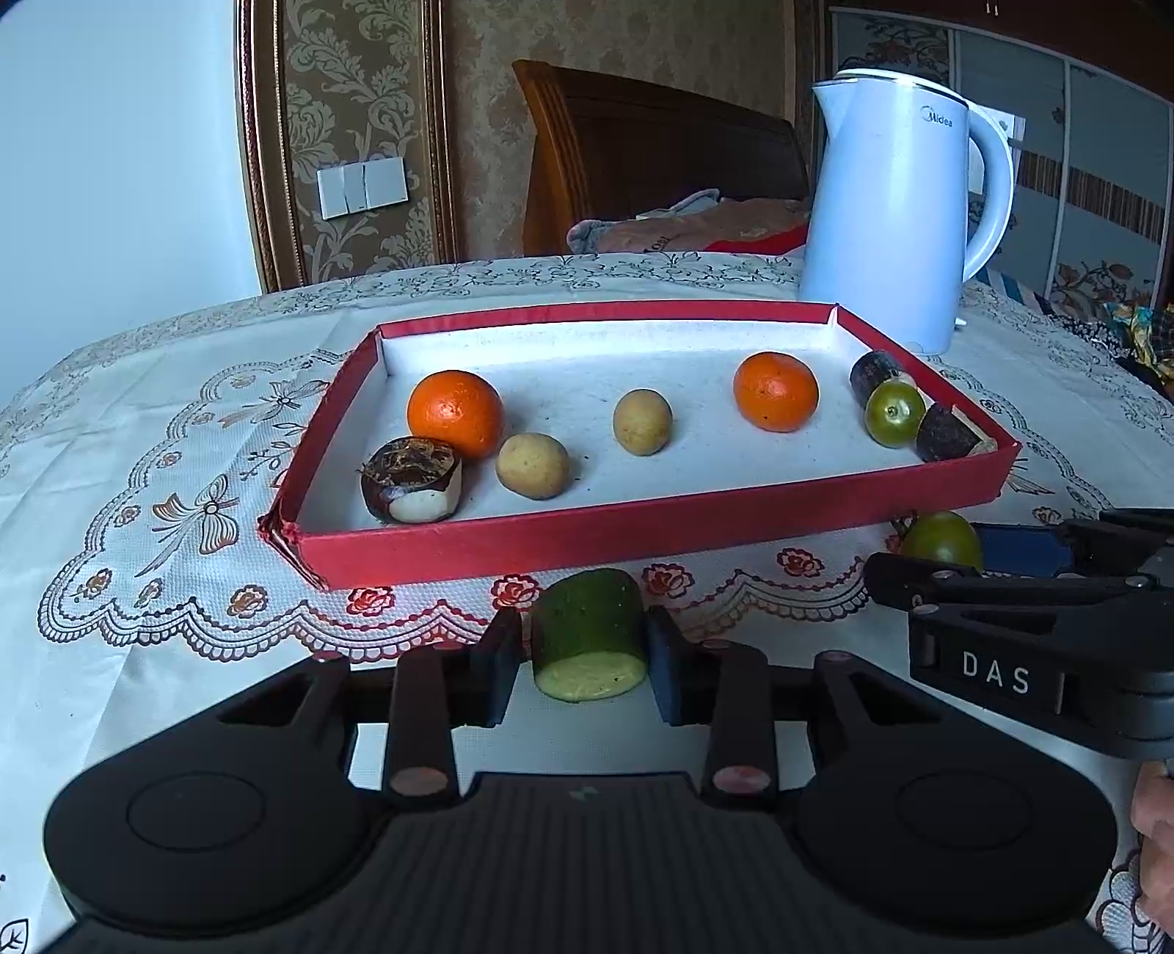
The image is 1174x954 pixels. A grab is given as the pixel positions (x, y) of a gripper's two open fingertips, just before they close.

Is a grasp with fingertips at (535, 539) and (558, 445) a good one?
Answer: Yes

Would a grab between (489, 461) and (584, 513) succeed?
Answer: No

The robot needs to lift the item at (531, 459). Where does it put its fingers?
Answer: [[506, 513], [572, 465]]

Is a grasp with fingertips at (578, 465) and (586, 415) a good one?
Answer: No

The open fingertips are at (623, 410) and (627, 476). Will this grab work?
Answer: Yes

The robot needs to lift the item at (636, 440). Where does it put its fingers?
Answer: [[591, 438], [690, 440]]

